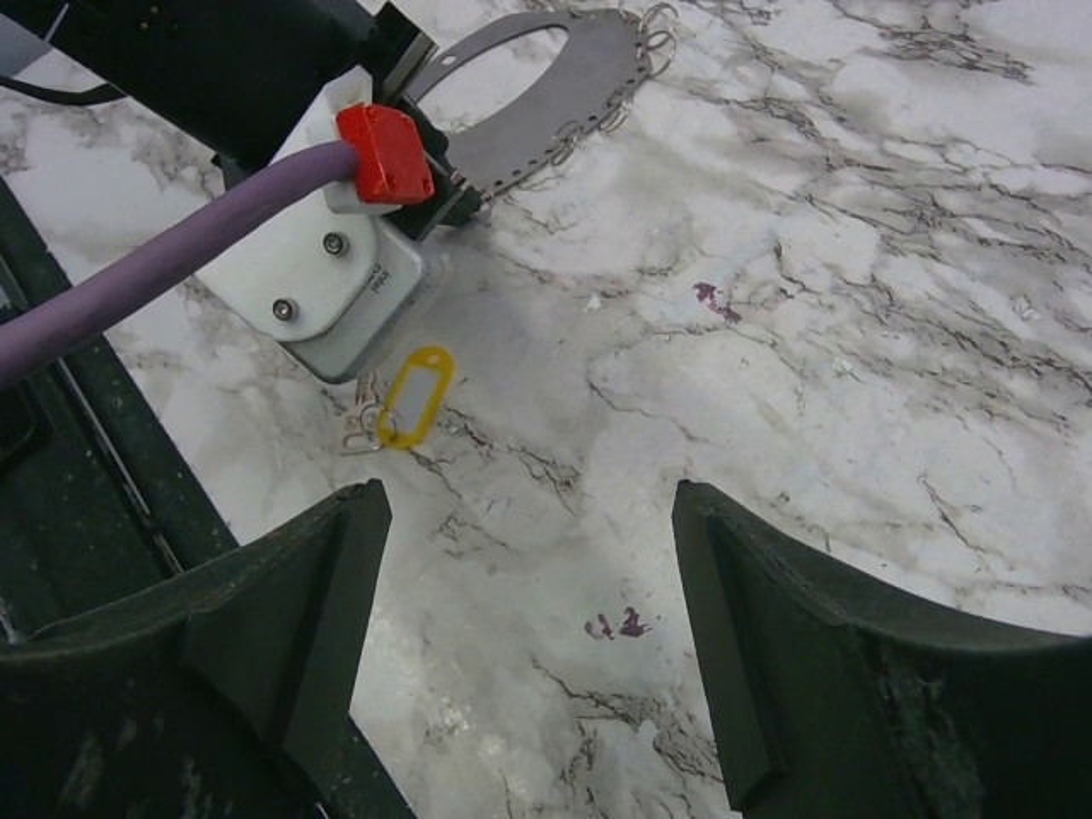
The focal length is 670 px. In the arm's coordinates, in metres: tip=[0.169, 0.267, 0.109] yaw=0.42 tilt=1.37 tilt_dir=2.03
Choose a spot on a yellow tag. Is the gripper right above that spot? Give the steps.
Yellow tag: at (412, 408)
Where the gripper would land: (594, 599)
Error right in the image ~ -0.072 m
Error up in the image ~ 0.081 m
Image right, in the arm's axes = (cos(yaw), sin(yaw)) = (cos(0.42), sin(0.42)) = (0.913, 0.408)
Image up, in the arm's axes = (-sin(yaw), cos(yaw)) = (-0.408, 0.913)
Move = error right * image right + error up * image up = -0.072 * (0.913, 0.408) + 0.081 * (-0.408, 0.913) = (-0.099, 0.045) m
New position = tip + move = (0.169, 0.267) + (-0.099, 0.045) = (0.070, 0.312) m
Distance to move = sqrt((-0.099)**2 + 0.045**2) = 0.109 m
Lined up (within 0.02 m)? 0.109 >= 0.02, so no
